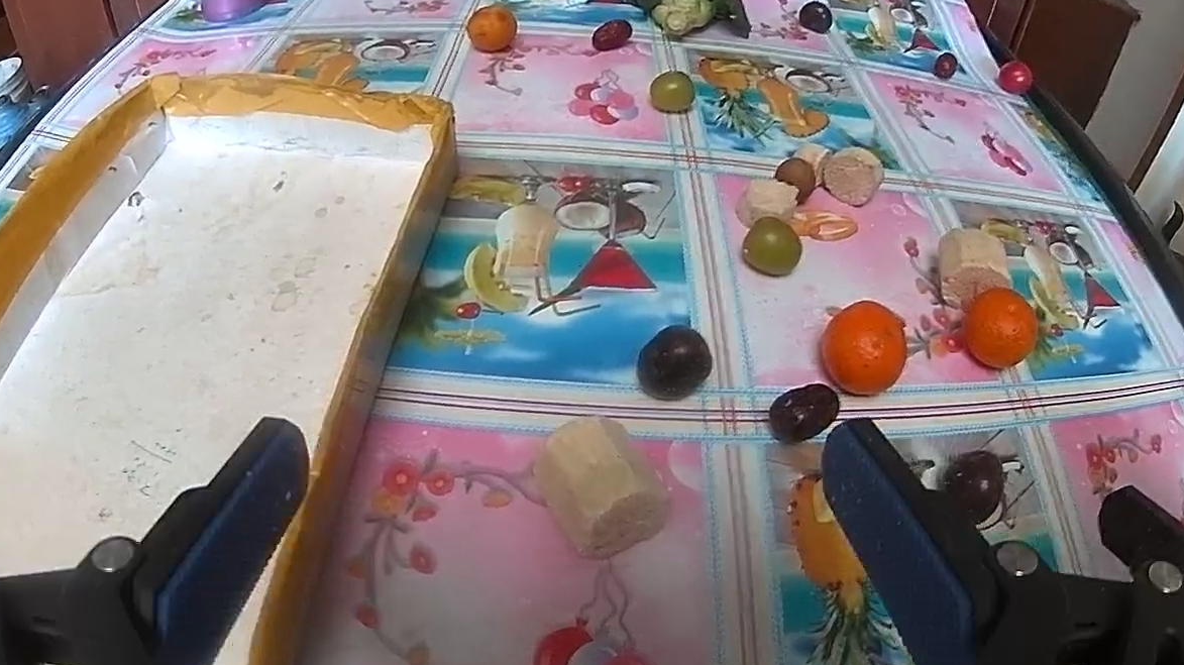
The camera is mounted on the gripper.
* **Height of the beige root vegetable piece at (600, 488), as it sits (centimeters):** 3.0
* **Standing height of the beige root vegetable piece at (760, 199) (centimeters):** 1.9
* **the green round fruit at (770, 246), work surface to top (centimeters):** 2.1
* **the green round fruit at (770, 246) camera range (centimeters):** 24.9
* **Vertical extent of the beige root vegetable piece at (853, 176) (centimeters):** 2.7
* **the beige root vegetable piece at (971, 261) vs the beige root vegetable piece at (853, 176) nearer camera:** beige root vegetable piece at (971, 261)
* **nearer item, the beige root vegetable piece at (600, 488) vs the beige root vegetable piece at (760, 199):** beige root vegetable piece at (600, 488)
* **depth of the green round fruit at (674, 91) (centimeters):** 33.7
